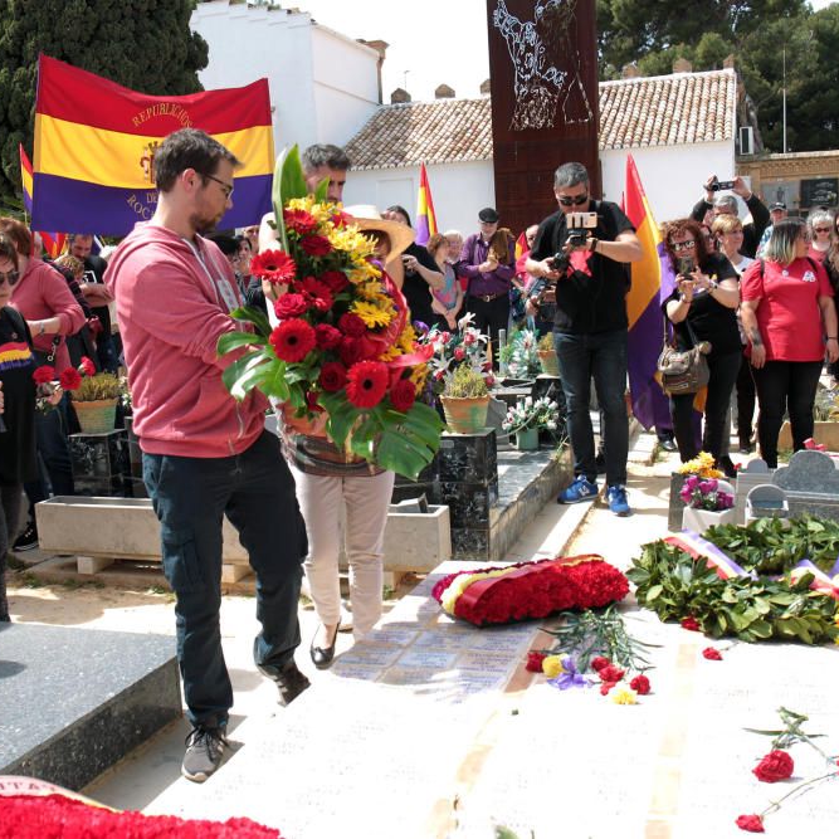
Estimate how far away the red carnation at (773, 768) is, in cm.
255.9
